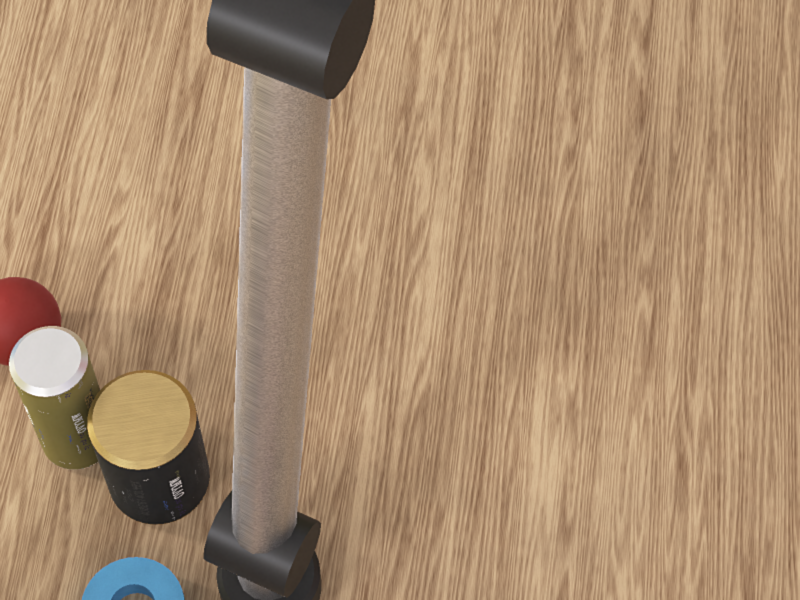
* **camera-to-can seen at 149,446 distance:** 1.2m
* **the ball seen at 23,311 depth estimate:** 1.3m
* **estimated depth of the spot at pixel 197,422:** 1.2m
* **the spot at pixel 82,260 distance to camera:** 1.4m
